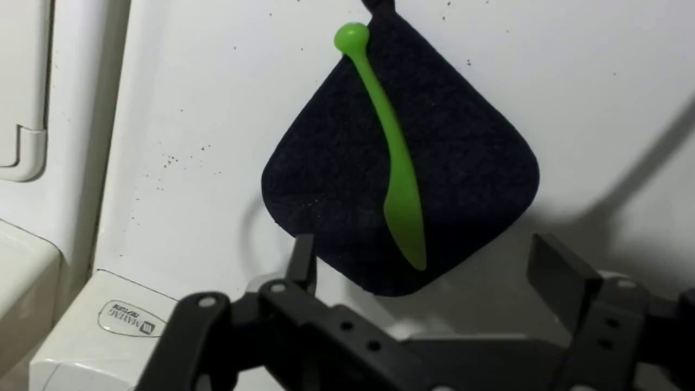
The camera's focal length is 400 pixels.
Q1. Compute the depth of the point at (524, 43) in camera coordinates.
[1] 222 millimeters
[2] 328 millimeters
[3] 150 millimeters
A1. 1

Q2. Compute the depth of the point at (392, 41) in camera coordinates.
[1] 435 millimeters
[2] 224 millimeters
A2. 2

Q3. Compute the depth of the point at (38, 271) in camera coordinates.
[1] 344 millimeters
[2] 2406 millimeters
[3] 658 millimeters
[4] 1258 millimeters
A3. 1

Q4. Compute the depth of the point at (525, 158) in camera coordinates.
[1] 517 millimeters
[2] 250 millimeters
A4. 2

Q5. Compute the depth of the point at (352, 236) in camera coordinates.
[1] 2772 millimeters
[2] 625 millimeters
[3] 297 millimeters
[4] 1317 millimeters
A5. 3

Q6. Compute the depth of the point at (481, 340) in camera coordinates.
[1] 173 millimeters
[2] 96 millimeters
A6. 2

